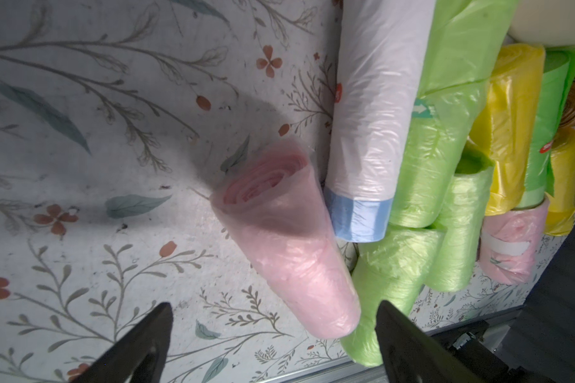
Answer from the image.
In the picture, is the white roll located at (384, 26) further left or further right than the pink roll located at (513, 231)?
Answer: Left
If the gripper picked up the white roll located at (384, 26), would it bring it closer to the camera or farther from the camera to place it at the pink roll located at (513, 231)?
Answer: Farther
Where is the pink roll located at (513, 231) vertically in the frame compared to the white roll located at (384, 26), up or down?
Answer: Down
